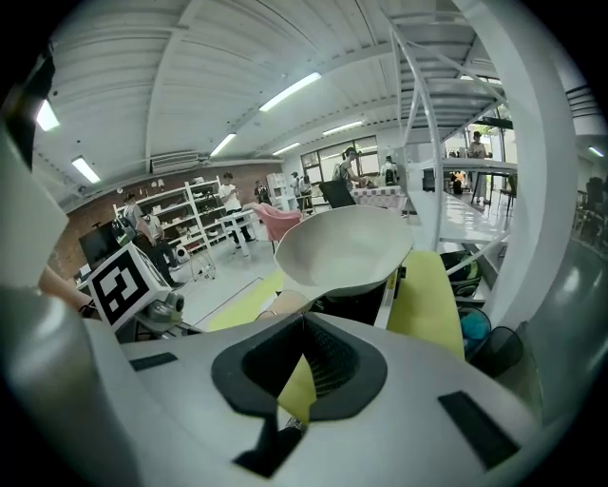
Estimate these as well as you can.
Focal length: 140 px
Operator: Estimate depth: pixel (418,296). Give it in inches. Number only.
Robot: 12.6
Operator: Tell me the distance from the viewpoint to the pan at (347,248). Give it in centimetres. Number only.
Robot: 40.5
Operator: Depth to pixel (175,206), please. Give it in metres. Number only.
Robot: 3.043
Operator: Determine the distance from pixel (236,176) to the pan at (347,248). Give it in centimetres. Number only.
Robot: 553.5
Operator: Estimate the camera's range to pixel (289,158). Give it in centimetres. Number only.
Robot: 550.7
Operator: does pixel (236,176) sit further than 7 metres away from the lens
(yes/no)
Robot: No
